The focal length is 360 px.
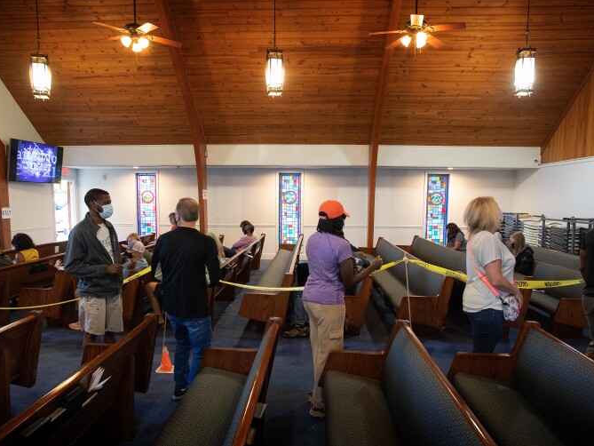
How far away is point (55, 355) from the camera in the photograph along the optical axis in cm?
355

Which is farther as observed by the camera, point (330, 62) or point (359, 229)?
point (359, 229)

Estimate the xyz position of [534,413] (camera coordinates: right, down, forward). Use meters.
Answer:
(1.22, 0.98, 1.80)

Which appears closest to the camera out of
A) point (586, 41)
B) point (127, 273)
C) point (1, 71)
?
point (127, 273)

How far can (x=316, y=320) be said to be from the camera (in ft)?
7.73

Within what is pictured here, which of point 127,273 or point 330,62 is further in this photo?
point 330,62

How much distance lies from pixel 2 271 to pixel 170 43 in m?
3.28

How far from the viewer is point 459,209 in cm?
891

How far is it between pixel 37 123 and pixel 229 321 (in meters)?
6.36

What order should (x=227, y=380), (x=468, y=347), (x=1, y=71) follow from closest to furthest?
(x=227, y=380), (x=468, y=347), (x=1, y=71)

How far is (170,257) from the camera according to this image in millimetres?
2428

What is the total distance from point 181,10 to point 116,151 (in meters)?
3.80

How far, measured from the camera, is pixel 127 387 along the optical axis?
2.15 metres

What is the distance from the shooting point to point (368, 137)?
25.0 ft

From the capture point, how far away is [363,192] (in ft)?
29.6

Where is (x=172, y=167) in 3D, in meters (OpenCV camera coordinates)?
(-3.11, -1.40, 9.16)

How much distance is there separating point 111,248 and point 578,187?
24.6ft

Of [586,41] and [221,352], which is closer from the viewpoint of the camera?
[221,352]

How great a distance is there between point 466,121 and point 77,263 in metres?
7.01

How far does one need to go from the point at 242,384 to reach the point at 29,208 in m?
7.47

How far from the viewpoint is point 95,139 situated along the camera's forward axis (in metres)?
8.04

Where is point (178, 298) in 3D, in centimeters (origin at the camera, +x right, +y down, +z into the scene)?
(-78, 51, 243)

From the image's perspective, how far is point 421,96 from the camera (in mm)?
6631
